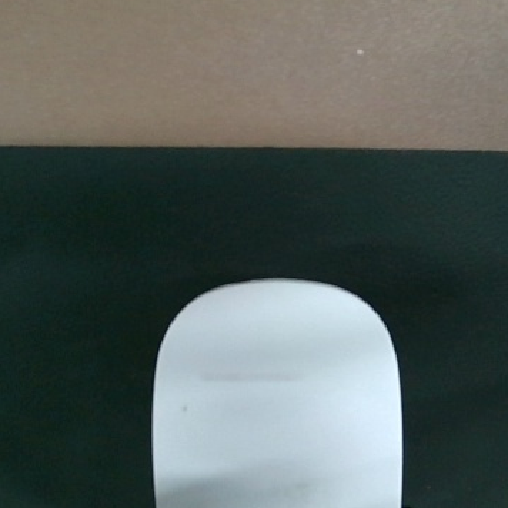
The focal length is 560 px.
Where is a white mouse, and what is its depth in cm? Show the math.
Pixel: (277, 407)
Endpoints: (154, 470), (401, 470)
Span in pixels = 401 - 154 = 247 px
Real span ~ 6.0 cm
Depth = focal length * real span / span in pixels = 560 * 6.0 / 247 = 13.6 cm
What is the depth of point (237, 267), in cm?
16.7
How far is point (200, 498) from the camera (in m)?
0.133
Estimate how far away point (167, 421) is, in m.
0.129
